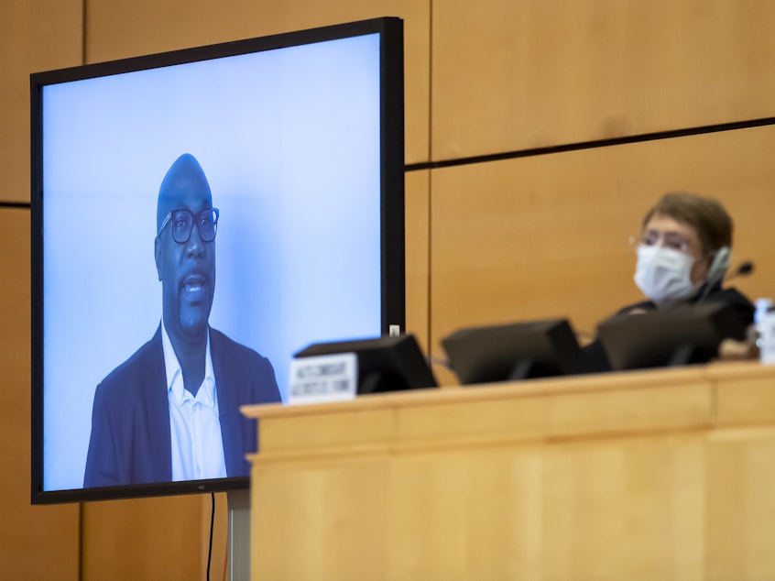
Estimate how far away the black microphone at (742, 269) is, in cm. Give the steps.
Opposite edges: (726, 278), (754, 269)
True size parallel to the image plane ≈ 5.0 cm
Size in the image = √((754 - 726)² + (278 - 269)²) = 29 px
Focal length ≈ 4940 px
Distance from the camera = focal length · true size / size in the image = 4940 · 5.0 / 29 = 851.7 cm
